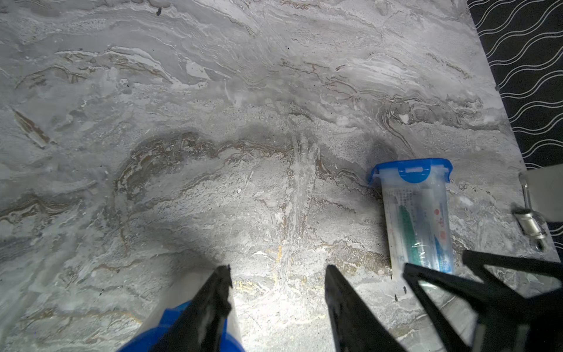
the lid at [413, 169] lateral side vs the fingertips - Right
forward gap from fingertips along the approach axis to the lid at [413, 169] - 162 millimetres
